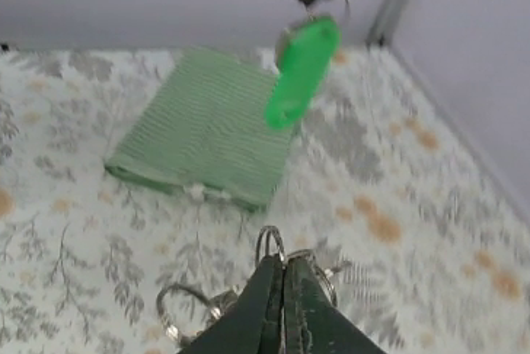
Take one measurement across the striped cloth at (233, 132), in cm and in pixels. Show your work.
True span ≈ 18.6 cm
Opposite edges: (146, 110), (289, 147)
Span in the image = sqrt((289 - 146)^2 + (147 - 110)^2) = 148 px
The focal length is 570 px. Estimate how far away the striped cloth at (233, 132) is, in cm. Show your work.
Distance from the camera = focal length * true span / span in the image = 570 * 18.6 / 148 = 71.6 cm
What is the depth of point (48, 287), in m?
0.537
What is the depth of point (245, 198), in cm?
64.7
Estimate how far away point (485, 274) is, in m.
0.725
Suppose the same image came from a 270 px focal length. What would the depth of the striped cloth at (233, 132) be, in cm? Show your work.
Distance from the camera = focal length * true span / span in the image = 270 * 18.6 / 148 = 33.9 cm
